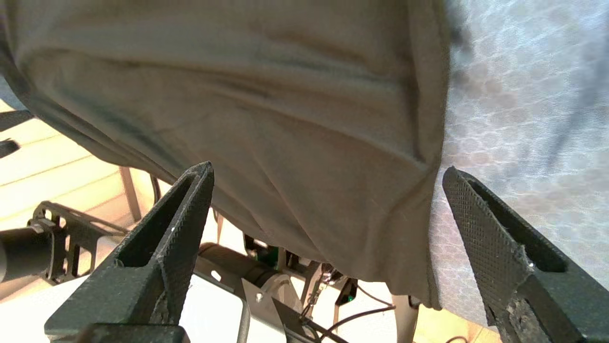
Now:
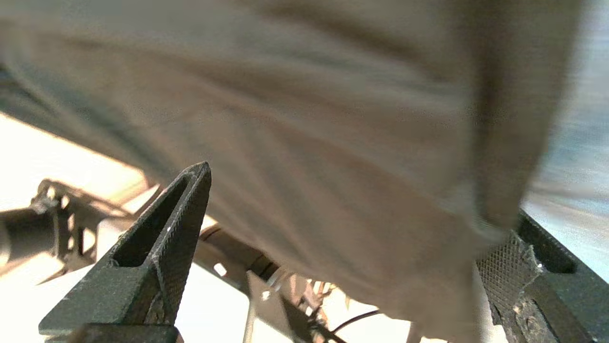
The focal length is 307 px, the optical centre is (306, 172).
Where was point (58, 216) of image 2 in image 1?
[55, 236]
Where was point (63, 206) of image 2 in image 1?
[61, 225]
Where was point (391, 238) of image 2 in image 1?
[360, 189]
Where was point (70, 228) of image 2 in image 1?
[67, 247]
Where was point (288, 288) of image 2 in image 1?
[278, 297]
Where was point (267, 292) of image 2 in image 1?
[260, 295]
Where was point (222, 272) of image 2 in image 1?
[218, 278]
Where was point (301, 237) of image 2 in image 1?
[296, 201]
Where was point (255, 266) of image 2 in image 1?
[248, 276]
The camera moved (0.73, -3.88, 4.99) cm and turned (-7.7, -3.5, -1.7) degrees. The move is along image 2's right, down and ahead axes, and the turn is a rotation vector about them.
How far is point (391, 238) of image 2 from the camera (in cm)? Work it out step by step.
Same point in image 1: (360, 189)
Lens distortion: small
With the camera's turn undone = (360, 189) rotated by (7.7, 3.5, 1.7) degrees = (380, 150)
Disparity in y = 150 - 238 = -88 px
Pixels from centre = 150 - 172 = -22 px
Depth = (focal length * move down - pixels from centre * move ahead) / disparity = (307 * (-3.88) - (-22) * 4.99) / (-88) = (-1191.16 - (-109.78)) / (-88) = -1081.38 / (-88) = 12.3 cm
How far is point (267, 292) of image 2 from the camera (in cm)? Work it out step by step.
Same point in image 1: (260, 295)
Lens distortion: small
With the camera's turn undone = (260, 295) rotated by (7.7, 3.5, 1.7) degrees = (278, 248)
Disparity in y = 248 - 292 = -44 px
Pixels from centre = 248 - 172 = 76 px
Depth = (focal length * move down - pixels from centre * move ahead) / disparity = (307 * (-3.88) - 76 * 4.99) / (-44) = (-1191.16 - 379.24) / (-44) = -1570.4 / (-44) = 35.7 cm
